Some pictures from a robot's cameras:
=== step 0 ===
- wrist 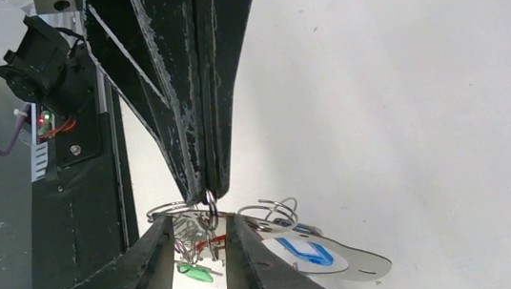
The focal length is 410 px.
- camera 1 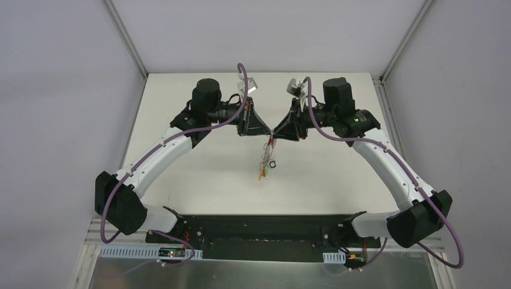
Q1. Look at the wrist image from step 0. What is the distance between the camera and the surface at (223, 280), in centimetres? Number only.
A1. 43.2

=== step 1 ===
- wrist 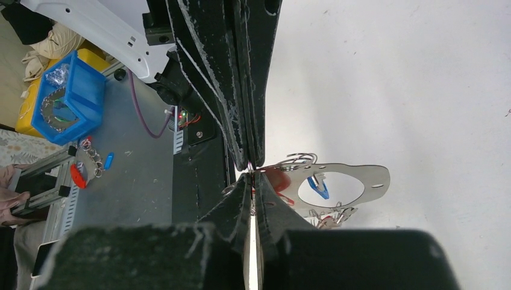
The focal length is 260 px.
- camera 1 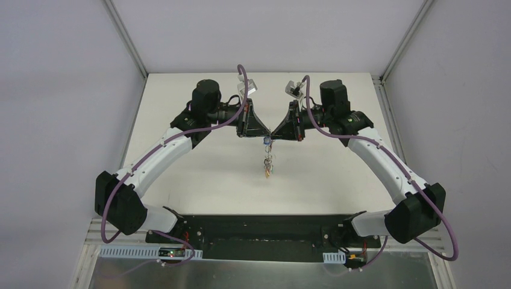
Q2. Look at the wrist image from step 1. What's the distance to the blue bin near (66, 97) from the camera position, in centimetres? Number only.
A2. 69.0

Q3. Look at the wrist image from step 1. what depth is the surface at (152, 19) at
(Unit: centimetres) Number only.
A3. 15.7

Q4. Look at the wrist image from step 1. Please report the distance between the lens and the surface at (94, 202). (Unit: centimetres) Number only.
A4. 65.4

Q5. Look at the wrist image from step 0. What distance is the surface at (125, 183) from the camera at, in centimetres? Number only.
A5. 50.1

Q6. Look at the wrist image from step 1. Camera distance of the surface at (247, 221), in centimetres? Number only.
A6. 8.1

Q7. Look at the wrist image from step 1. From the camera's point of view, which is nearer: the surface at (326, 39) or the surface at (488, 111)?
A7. surface at (488, 111)

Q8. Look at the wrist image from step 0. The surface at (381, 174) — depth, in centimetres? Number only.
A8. 43.5

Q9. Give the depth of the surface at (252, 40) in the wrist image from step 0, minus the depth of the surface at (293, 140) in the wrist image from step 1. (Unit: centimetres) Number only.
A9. 8.2

